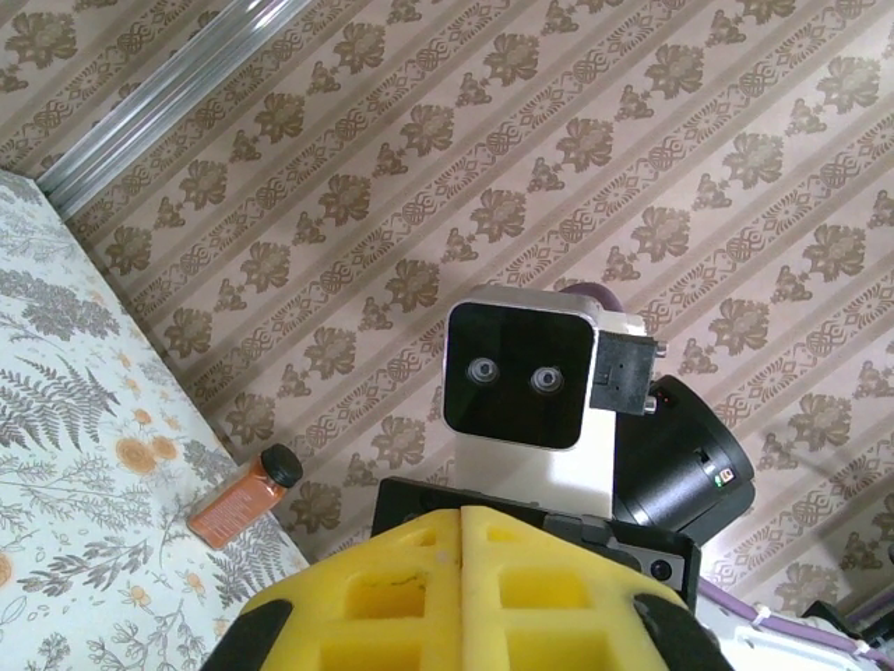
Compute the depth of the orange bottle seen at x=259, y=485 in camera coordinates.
493mm
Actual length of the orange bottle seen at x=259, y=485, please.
112mm
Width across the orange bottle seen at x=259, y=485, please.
44mm
